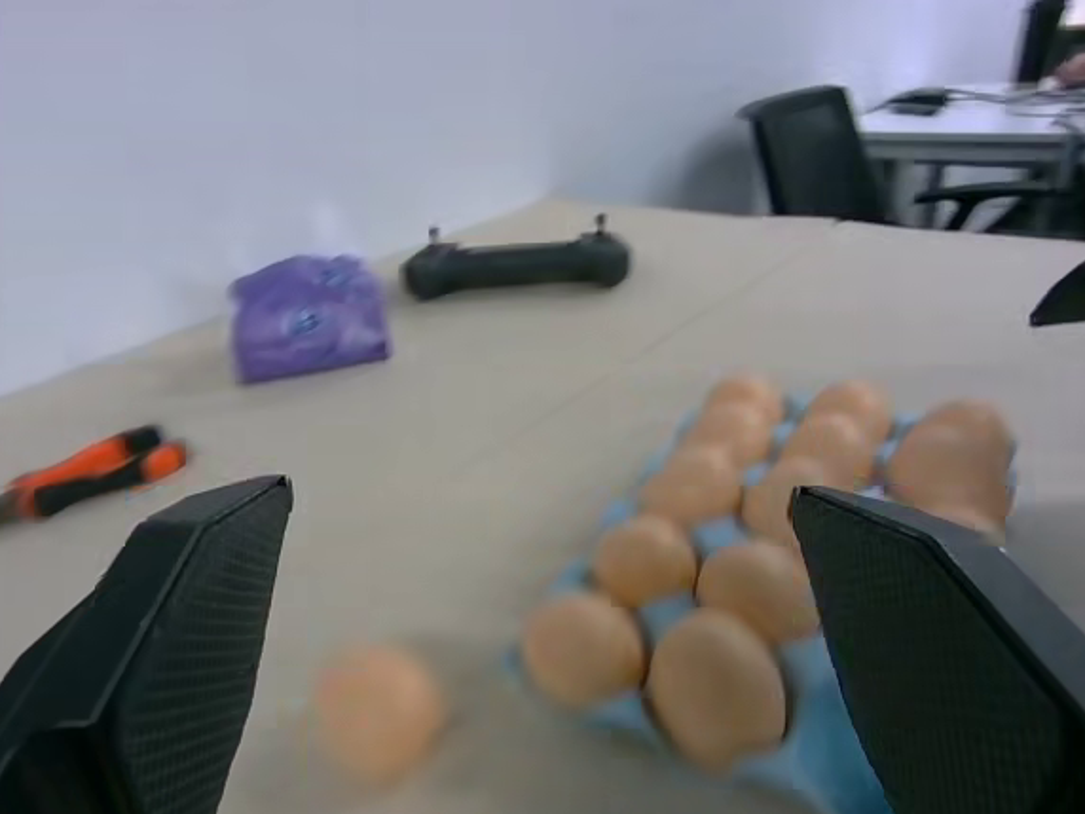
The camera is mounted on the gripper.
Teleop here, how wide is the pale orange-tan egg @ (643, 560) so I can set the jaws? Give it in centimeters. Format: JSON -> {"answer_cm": 3.6}
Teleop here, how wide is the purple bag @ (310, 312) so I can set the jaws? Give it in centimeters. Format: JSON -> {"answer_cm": 11.2}
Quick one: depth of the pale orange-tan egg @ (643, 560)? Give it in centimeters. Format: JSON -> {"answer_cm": 27.0}
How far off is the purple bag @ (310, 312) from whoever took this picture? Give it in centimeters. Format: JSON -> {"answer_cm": 55.7}
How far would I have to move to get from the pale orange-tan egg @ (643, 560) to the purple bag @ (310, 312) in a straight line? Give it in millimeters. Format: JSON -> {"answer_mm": 374}
